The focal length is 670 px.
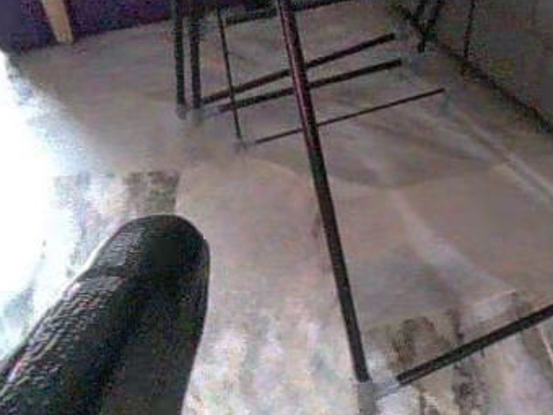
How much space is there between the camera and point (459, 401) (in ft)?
2.905

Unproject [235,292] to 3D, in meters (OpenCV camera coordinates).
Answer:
(-0.062, 0.133, 1.059)

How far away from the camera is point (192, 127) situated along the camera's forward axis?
139.4 centimetres

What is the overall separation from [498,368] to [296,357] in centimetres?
29.0

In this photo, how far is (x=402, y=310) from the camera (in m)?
1.008

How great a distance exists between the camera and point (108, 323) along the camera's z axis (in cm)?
7.2

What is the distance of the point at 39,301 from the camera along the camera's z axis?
1.080 meters

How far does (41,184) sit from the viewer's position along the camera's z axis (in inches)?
50.97

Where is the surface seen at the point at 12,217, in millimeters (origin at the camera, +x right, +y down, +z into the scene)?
(-457, 18, 1234)

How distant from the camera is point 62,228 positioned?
3.941ft

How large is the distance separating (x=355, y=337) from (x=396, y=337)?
0.536 ft

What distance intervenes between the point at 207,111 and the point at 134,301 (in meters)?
1.376

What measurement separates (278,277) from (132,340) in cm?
100.8

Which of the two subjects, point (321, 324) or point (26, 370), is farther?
point (321, 324)

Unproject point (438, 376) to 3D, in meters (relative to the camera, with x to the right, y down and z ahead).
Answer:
(0.229, 0.240, 0.918)

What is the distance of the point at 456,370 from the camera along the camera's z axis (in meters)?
0.922

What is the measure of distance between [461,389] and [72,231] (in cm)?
70.1

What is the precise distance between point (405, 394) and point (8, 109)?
1.050 metres

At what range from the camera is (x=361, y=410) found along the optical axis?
2.917ft
